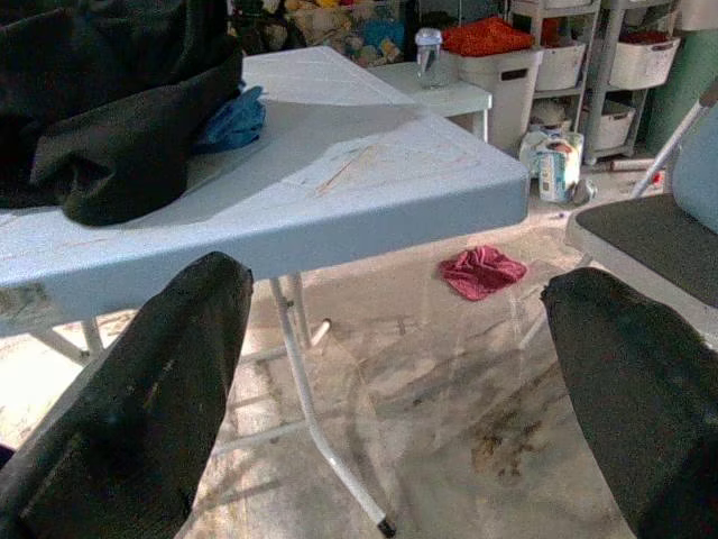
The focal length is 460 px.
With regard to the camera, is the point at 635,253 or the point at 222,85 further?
the point at 635,253

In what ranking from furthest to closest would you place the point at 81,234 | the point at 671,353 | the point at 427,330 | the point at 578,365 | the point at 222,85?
the point at 427,330 > the point at 222,85 > the point at 81,234 > the point at 578,365 > the point at 671,353

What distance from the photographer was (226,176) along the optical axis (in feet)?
1.189

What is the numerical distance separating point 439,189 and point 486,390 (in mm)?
833

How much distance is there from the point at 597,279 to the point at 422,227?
0.226m

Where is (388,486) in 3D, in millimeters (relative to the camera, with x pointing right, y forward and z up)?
(51, 874, -435)

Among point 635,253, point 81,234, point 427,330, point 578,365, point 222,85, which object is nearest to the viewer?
point 578,365

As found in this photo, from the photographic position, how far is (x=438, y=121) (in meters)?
0.447

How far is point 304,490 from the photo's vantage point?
88.3 cm

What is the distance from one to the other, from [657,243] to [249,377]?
0.919 meters

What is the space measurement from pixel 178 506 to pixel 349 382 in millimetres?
1033

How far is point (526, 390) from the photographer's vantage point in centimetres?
103.3

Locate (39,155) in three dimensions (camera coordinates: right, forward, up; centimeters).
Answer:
(-21.8, 30.1, 7.3)

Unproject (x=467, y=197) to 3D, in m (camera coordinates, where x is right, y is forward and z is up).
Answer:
(0.073, 0.315, 0.046)

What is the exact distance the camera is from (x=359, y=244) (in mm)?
304

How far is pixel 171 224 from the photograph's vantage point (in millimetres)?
299

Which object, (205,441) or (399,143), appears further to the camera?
(399,143)

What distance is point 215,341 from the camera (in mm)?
78

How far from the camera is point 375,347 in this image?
1156 millimetres

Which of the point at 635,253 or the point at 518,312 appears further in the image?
the point at 518,312

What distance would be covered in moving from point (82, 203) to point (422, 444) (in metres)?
0.828

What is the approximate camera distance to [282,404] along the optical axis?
1.040 meters

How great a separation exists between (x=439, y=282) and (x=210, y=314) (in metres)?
1.312
